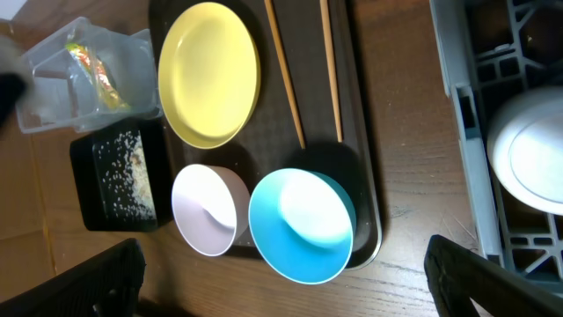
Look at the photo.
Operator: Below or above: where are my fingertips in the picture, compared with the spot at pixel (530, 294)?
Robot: Above
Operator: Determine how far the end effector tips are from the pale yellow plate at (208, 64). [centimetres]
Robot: 34.2 cm
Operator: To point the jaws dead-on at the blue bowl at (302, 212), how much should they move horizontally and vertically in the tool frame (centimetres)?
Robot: Right: 2.6 cm / down: 12.5 cm
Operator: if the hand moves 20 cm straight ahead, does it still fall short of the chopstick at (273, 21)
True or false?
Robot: True
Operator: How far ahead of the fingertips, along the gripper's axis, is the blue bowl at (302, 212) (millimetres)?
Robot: 203 mm
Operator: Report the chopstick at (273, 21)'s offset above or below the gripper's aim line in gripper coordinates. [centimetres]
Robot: Up: 7.7 cm
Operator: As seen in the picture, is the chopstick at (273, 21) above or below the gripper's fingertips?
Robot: Above
